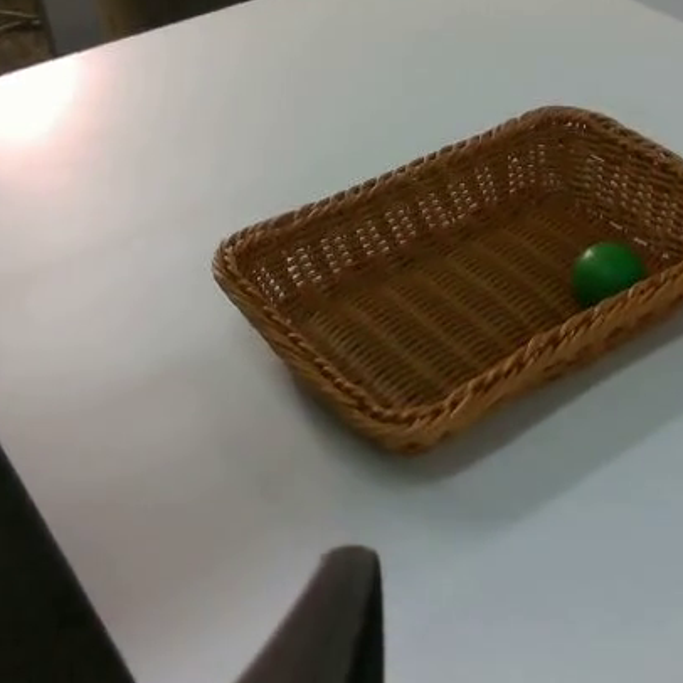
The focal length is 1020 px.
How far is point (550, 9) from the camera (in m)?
1.008
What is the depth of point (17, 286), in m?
0.678
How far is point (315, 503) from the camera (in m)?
0.531
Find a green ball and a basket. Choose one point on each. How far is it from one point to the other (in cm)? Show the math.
Green ball: pixel (606, 270), depth ≈ 60.3 cm
Basket: pixel (412, 293), depth ≈ 64.5 cm
Gap across the image ≈ 11.5 cm
Depth gap = 64.5 - 60.3 = 4.2 cm
Total distance = √(gap across the image² + depth gap²) = √(11.5² + 4.2²) = 12.2 cm
